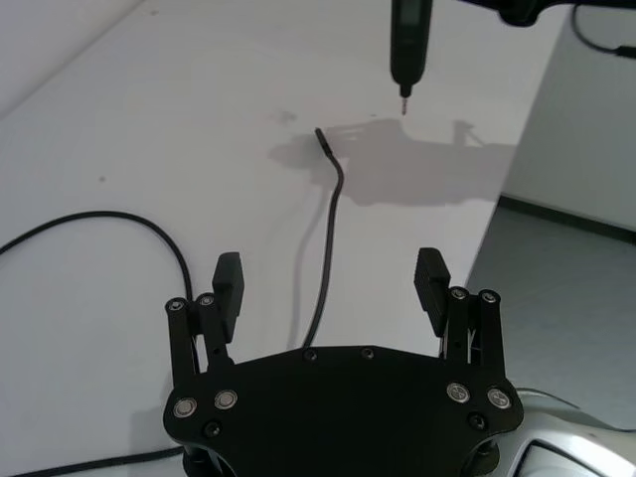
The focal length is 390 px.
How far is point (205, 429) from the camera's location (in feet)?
0.314

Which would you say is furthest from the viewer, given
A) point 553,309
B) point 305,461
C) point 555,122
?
point 553,309

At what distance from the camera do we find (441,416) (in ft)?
0.313

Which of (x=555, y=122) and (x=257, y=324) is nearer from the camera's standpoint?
(x=257, y=324)

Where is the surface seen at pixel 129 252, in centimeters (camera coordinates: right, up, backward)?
(-15.3, -0.8, -31.6)

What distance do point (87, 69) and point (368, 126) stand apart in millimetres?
342

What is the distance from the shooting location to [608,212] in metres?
0.909

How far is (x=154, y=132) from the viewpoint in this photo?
38.5 cm

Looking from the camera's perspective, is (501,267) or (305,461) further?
(501,267)

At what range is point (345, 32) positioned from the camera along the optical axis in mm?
435

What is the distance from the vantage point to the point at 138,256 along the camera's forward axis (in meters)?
0.313

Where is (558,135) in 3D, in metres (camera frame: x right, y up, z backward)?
(0.499, 0.223, -0.806)

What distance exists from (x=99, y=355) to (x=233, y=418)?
22.6cm

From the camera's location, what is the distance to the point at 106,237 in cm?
32.7

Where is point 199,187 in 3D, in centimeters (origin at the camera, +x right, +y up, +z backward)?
(-10.4, 4.9, -34.3)

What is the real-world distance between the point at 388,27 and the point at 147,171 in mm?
301

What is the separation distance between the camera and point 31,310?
29.9cm

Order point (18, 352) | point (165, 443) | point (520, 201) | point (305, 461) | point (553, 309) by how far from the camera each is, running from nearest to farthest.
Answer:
point (305, 461)
point (165, 443)
point (18, 352)
point (553, 309)
point (520, 201)

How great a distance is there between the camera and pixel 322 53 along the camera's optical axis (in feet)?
1.380

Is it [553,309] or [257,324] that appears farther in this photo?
[553,309]

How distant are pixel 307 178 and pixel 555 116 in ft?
2.238

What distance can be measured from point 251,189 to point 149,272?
0.106 meters

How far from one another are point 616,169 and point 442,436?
3.133 feet
